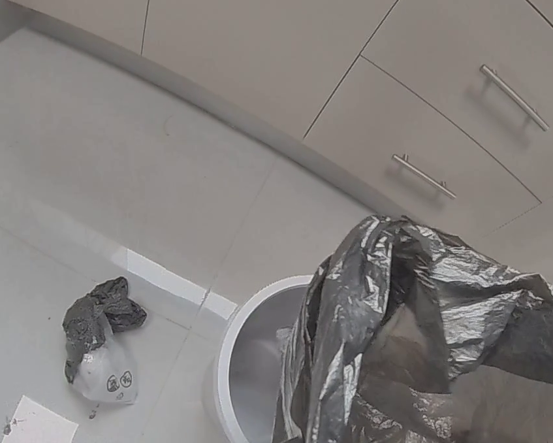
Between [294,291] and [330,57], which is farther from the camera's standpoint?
[330,57]

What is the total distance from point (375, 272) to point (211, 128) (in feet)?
2.431

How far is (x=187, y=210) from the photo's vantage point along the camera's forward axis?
0.648 metres

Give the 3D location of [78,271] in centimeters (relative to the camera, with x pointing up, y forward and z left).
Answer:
(-7.4, 51.7, 33.0)

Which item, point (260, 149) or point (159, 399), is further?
point (260, 149)

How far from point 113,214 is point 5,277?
21.4 centimetres

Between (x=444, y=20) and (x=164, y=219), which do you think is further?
(x=164, y=219)

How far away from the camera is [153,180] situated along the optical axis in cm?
65.4

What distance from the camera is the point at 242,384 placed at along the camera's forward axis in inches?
20.37

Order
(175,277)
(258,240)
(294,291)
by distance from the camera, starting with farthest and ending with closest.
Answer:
1. (258,240)
2. (175,277)
3. (294,291)

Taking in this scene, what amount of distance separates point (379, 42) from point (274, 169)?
0.371 metres

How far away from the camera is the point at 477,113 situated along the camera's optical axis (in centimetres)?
50.1

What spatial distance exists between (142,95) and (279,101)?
340mm

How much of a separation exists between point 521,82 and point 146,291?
2.253 ft

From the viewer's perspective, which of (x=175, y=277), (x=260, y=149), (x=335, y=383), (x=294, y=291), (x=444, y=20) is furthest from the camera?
(x=260, y=149)

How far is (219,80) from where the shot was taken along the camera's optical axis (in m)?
0.641

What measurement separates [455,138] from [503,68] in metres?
0.153

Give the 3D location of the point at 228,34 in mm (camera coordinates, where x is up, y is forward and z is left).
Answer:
(329, 564, 87)

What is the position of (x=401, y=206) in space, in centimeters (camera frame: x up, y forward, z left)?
(4.1, 78.7, -30.1)

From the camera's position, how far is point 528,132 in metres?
0.481

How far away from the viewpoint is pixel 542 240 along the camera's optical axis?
0.620 m

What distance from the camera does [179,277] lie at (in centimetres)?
57.7

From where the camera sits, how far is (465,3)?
0.391m
